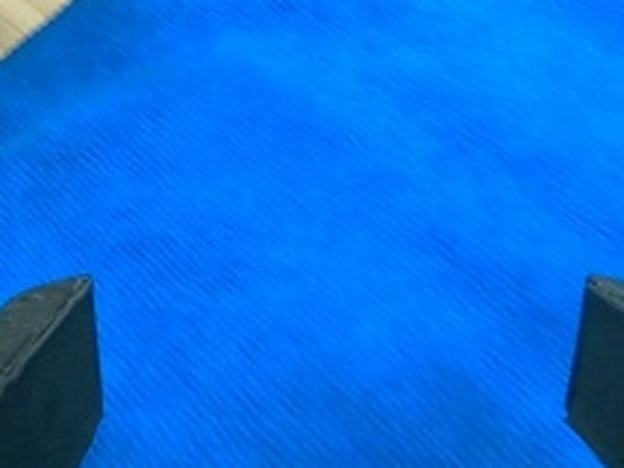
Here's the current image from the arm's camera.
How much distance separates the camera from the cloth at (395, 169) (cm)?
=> The depth is 16.3cm.
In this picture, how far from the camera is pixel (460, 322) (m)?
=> Its depth is about 0.141m.
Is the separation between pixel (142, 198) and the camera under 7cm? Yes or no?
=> No
